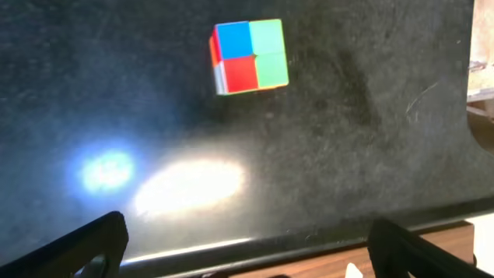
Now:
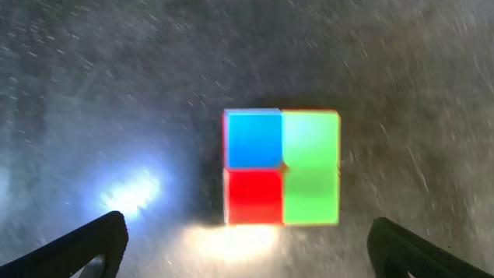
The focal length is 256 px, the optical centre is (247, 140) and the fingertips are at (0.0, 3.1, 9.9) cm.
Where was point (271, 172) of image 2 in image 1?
[247, 57]
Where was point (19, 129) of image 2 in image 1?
[56, 68]
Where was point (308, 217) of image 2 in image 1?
[272, 82]
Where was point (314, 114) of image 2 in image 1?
[267, 20]
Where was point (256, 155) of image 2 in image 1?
[237, 49]
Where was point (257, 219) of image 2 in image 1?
[243, 87]
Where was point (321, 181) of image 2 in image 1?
[276, 59]
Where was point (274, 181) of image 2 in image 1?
[249, 62]
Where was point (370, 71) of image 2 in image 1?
[298, 0]
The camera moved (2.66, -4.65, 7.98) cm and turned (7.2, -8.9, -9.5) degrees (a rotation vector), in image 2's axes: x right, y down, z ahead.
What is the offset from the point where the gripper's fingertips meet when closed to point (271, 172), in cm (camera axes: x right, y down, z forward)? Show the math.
Same point in image 1: (247, 57)
Lens distortion: small
Without the rotation = (247, 57) rotated by (-7.2, 8.9, 9.5) degrees = (297, 95)
Shift in y = 95 - 172 = -77 px
Pixels from centre = 95 - 140 = -45 px
Depth = (focal length · move down - pixels from centre · move ahead) / shift = (256 · (-4.65) - (-45) · 7.98) / (-77) = (-1190.4 - (-359.1)) / (-77) = -831.3 / (-77) = 10.8 cm
Right of the camera = (x - centre x) · depth / focal length = (271 - 247) · 10.8 / 256 = 1.0 cm
Down from the camera = (y - centre y) · depth / focal length = (172 - 140) · 10.8 / 256 = 1.4 cm
From the fingertips = (right, down, depth) - fingertips = (1.0, 1.4, 10.8) - (0.0, 3.1, 9.9) = (1.0, -1.7, 0.9) cm
Between the fingers? no
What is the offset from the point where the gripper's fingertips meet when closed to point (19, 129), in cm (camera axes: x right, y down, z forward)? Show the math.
Same point in image 1: (56, 68)
Lens distortion: small
Without the rotation = (56, 68) rotated by (-7.2, 8.9, 9.5) degrees = (126, 83)
Shift in x = 126 - 19 = 107 px
Pixels from centre = 126 - 247 = -121 px
Depth = (focal length · move right - pixels from centre · move ahead) / shift = (256 · 2.66 - (-121) · 7.98) / 107 = (680.96 - (-965.58)) / 107 = 1646.54 / 107 = 15.4 cm
Right of the camera ≈ -13.9 cm
Down from the camera ≈ -0.7 cm
From the fingertips = (right, down, depth) - fingertips = (-13.9, -0.7, 15.4) - (0.0, 3.1, 9.9) = (-13.9, -3.8, 5.5) cm
Between the fingers? no
